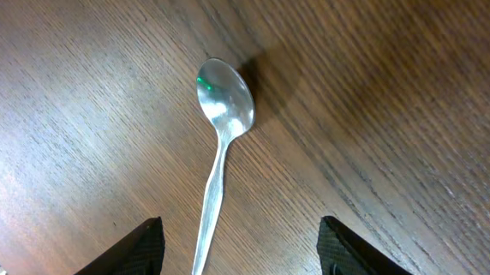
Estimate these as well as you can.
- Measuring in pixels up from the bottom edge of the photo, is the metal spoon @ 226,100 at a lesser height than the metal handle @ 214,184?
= no
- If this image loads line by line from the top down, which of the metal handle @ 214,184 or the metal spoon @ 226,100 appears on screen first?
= the metal spoon
